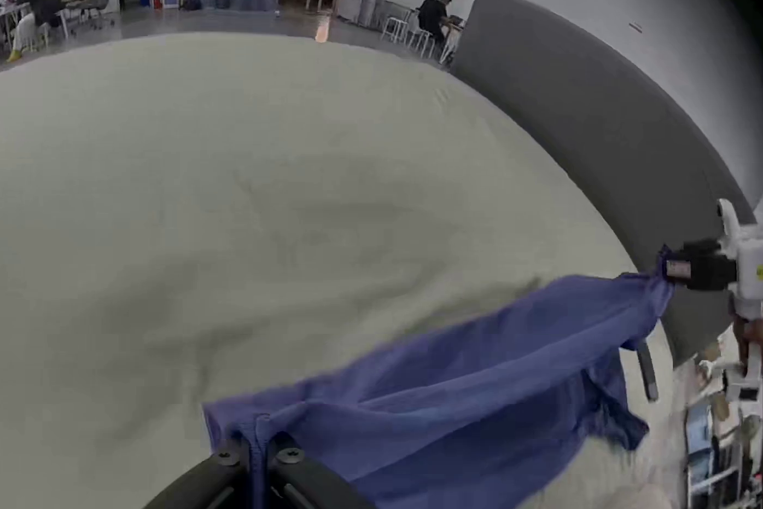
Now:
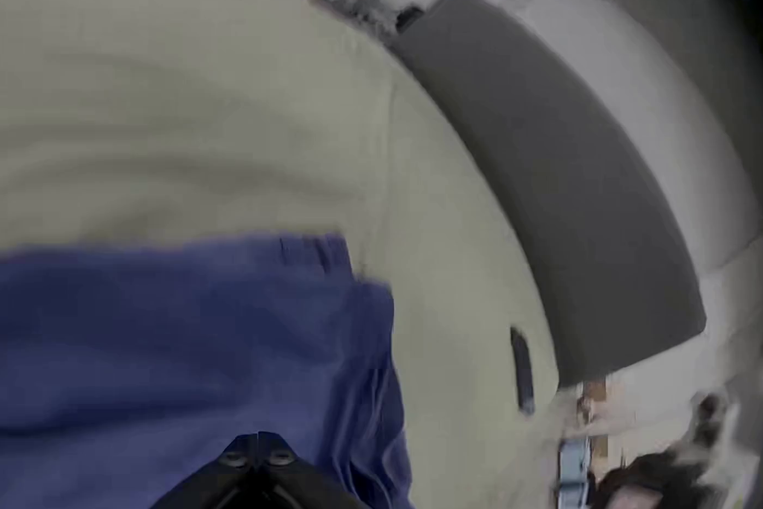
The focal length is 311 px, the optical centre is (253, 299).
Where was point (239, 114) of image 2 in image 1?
[475, 239]
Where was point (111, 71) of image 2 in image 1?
[388, 222]
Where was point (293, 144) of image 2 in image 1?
[508, 253]
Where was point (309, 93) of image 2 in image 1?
[482, 188]
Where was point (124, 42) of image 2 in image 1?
[365, 182]
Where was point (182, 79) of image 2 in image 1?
[429, 217]
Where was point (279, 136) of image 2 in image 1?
[499, 249]
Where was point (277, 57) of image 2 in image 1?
[443, 155]
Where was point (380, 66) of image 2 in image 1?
[476, 109]
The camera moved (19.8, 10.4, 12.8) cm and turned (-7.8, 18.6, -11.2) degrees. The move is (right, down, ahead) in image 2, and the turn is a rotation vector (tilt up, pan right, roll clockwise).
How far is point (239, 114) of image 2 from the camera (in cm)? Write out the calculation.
In image 1: (475, 239)
Lens distortion: too large to triangulate
Depth by eye: about 27.8 cm
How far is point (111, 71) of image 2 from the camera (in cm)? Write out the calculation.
In image 1: (388, 222)
Lens distortion: too large to triangulate
Depth by eye: about 22.4 cm
